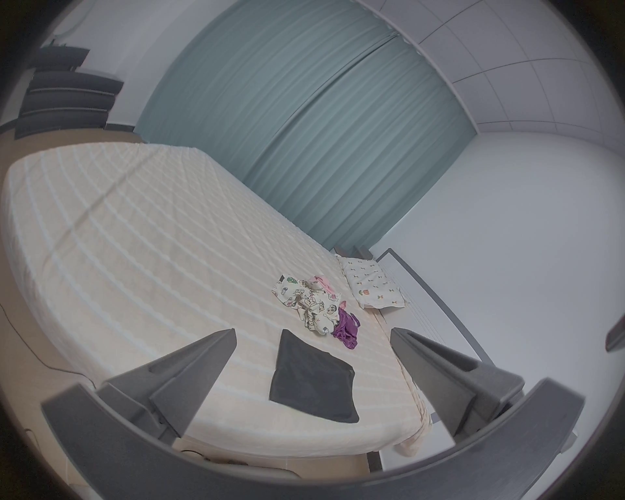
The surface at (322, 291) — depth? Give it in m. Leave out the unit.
0.75
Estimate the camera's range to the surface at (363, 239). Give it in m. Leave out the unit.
2.00
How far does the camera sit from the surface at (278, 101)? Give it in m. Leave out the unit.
1.29
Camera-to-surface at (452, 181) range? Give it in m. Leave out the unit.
1.46
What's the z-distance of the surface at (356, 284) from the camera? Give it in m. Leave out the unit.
1.26
